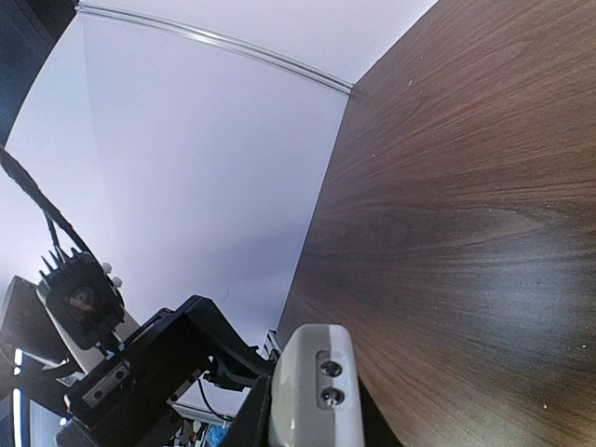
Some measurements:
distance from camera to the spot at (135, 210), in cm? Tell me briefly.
Approximately 73.4 cm.
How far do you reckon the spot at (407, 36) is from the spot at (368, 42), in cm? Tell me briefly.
16.7 cm or so.
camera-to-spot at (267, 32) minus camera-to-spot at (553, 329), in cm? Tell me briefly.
61.0 cm farther.
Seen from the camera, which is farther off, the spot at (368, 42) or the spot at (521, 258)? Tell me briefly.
The farther one is the spot at (368, 42).
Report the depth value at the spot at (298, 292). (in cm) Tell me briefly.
Maybe 67.6 cm.
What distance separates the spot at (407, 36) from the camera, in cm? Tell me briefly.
I'd say 53.9 cm.
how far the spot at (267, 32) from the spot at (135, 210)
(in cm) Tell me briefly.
Around 59.2 cm, point to point.
